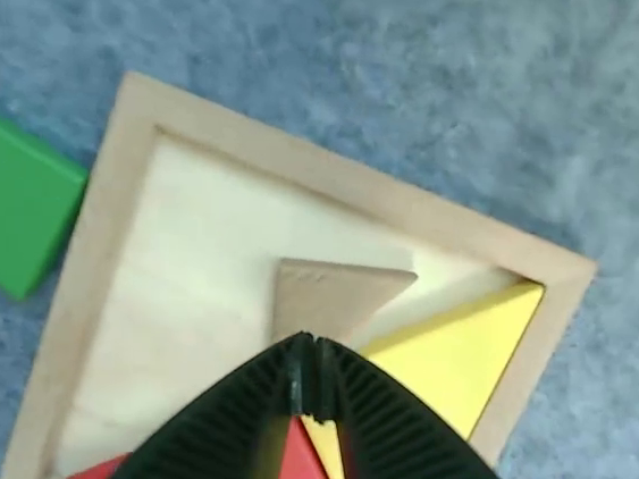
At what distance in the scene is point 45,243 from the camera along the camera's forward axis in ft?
0.412

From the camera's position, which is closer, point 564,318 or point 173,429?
point 173,429

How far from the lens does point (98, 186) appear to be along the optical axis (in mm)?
123

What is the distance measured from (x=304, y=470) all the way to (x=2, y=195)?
0.098 meters

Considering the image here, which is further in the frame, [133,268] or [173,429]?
[133,268]

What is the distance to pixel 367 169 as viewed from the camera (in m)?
0.121

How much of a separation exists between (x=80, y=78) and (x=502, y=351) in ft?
0.405

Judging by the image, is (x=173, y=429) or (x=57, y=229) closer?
(x=173, y=429)

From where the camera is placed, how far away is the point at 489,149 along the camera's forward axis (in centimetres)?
12.8

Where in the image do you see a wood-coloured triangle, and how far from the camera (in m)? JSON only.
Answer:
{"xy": [333, 296], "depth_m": 0.130}

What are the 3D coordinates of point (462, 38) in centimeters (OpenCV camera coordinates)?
(3.5, -4.9, 12.4)

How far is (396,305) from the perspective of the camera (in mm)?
133

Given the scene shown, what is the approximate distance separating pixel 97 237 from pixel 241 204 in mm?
35

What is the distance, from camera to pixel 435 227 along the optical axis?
12.3 centimetres

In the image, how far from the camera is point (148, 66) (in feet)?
0.416

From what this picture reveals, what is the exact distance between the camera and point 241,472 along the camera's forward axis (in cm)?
8.1

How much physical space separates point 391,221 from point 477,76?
4.2cm

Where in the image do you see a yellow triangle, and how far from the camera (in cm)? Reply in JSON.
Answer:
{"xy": [457, 353], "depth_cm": 12.8}

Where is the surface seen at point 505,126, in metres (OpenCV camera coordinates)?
(0.047, -0.028, 0.127)
